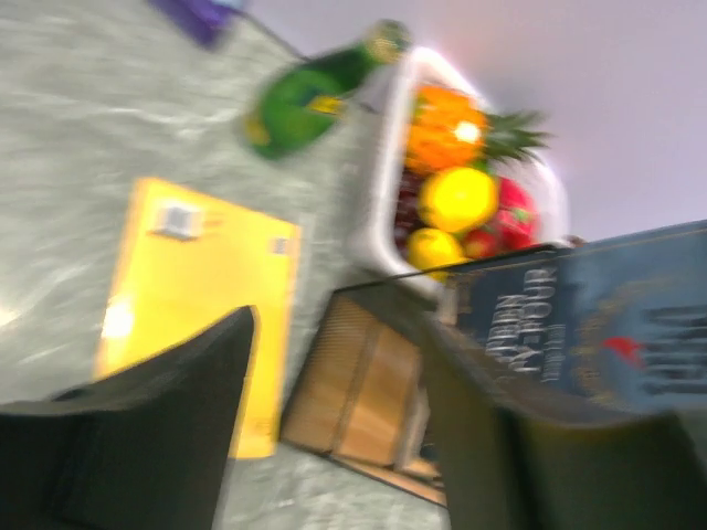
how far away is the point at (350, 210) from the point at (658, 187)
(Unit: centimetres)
Estimated: 43.6 centimetres.
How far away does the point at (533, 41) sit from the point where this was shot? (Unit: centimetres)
The point at (533, 41) sits about 43.0 centimetres away.
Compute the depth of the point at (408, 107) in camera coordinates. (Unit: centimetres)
It's about 43.8 centimetres away.
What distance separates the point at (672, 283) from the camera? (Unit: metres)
The depth is 0.217 metres.
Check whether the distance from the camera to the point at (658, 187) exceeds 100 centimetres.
Nope.
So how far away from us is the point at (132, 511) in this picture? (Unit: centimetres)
7.4 centimetres or so.
